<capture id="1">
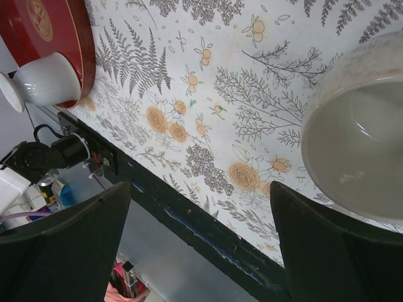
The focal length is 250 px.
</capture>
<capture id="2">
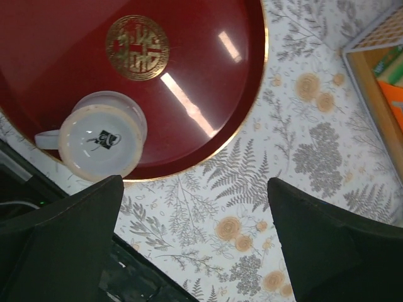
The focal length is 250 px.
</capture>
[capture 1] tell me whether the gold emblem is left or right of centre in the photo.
left
